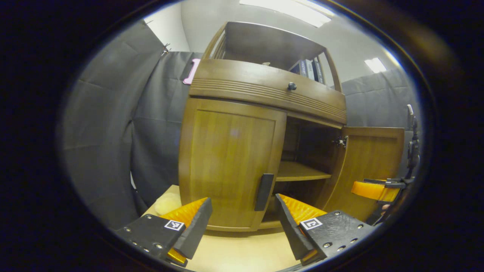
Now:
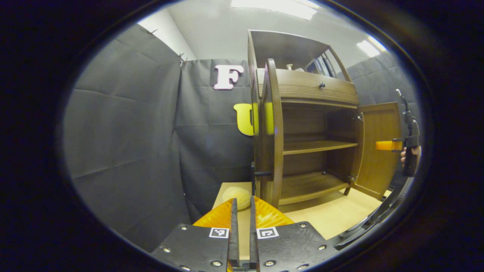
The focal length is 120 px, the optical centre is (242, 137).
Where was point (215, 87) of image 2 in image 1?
[185, 81]
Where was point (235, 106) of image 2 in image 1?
hidden
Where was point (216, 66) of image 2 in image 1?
[193, 60]
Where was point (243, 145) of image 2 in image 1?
hidden
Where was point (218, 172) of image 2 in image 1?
[169, 173]
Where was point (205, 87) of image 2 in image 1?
[175, 80]
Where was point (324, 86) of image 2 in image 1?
[295, 89]
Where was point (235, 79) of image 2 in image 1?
hidden
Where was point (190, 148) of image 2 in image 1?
[143, 142]
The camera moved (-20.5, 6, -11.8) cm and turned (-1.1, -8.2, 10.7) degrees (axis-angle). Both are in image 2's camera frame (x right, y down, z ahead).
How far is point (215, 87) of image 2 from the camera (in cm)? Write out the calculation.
Match in image 1: (185, 81)
Lens distortion: too large to triangulate
Depth: about 99.6 cm
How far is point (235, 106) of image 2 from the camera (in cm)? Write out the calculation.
Match in image 1: hidden, so can't triangulate
Depth: about 102.4 cm
